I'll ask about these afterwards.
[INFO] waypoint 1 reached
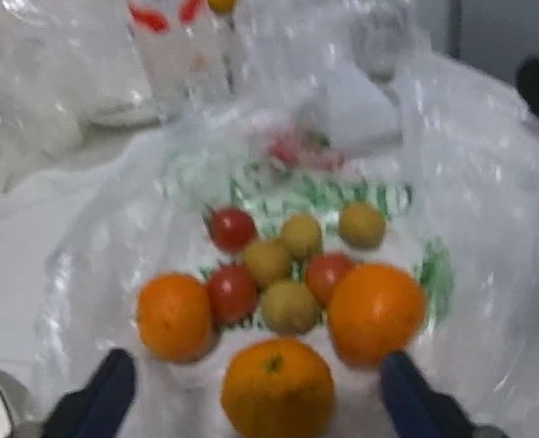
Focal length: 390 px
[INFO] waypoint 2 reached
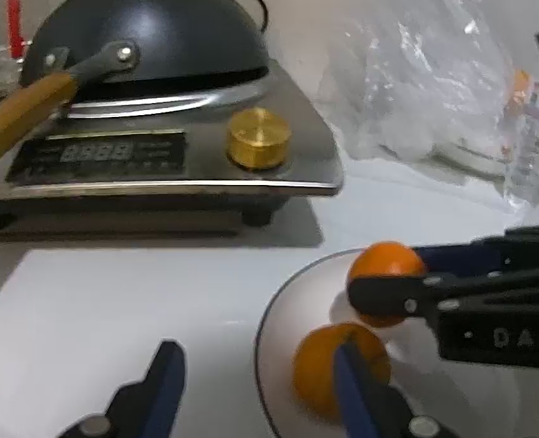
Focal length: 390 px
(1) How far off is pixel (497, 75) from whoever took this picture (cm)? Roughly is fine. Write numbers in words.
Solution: thirty-four centimetres
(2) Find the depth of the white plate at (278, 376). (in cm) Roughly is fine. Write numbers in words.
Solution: sixteen centimetres
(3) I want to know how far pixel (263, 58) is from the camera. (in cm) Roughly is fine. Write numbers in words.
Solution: forty-three centimetres
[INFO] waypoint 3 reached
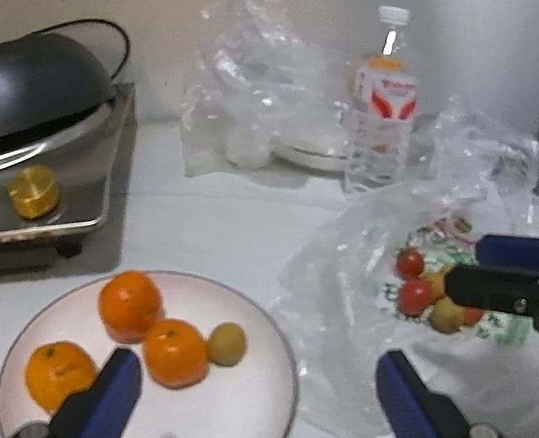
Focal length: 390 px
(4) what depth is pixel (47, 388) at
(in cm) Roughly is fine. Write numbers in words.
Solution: seventeen centimetres
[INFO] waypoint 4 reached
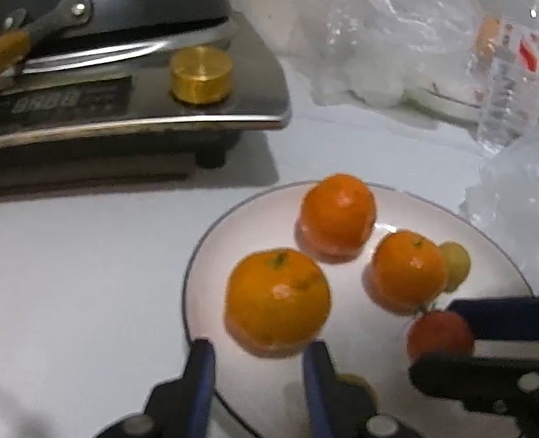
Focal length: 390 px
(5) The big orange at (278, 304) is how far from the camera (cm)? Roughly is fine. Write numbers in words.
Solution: fourteen centimetres
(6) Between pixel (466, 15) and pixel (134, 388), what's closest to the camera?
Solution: pixel (134, 388)
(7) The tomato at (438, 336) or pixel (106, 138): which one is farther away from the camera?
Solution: pixel (106, 138)
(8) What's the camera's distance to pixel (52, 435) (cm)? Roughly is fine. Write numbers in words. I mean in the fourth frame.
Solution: thirteen centimetres
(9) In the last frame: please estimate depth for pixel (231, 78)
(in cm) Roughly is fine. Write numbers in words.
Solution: twenty-three centimetres
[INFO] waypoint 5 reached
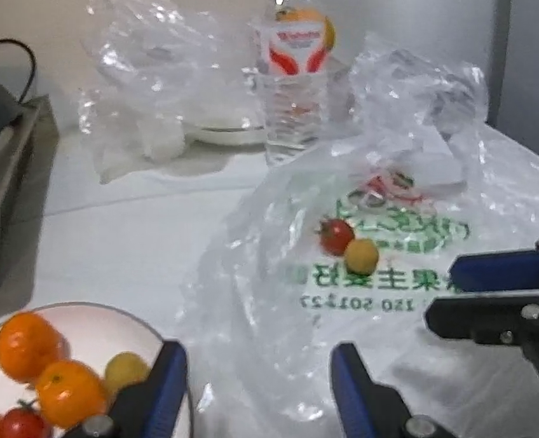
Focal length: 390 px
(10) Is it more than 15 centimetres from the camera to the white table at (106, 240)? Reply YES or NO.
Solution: YES
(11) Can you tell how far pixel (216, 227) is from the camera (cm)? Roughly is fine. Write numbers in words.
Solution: thirty-four centimetres
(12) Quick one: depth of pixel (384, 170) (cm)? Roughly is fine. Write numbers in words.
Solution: thirty-one centimetres
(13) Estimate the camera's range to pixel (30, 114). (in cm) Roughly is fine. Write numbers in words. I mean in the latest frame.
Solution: forty-four centimetres
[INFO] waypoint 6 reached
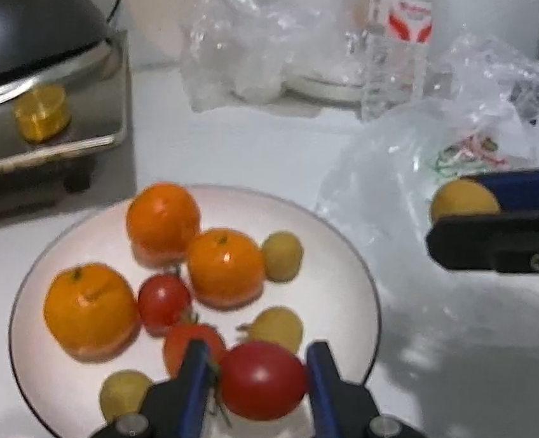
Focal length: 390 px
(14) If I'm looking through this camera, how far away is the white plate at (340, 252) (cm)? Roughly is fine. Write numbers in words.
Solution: twenty-one centimetres
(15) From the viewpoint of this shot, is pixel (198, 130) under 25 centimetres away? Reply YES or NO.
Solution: NO
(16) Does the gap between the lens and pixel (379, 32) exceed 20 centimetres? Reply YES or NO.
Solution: YES
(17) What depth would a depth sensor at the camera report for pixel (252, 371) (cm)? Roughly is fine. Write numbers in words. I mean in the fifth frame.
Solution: nineteen centimetres
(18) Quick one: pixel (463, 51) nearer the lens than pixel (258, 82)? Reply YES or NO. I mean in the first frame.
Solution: NO
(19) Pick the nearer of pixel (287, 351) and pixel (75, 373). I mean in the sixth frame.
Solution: pixel (287, 351)
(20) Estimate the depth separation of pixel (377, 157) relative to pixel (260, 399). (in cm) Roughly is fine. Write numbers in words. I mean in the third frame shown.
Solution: twenty centimetres
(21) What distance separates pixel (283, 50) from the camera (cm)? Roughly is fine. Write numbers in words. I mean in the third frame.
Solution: thirty-six centimetres
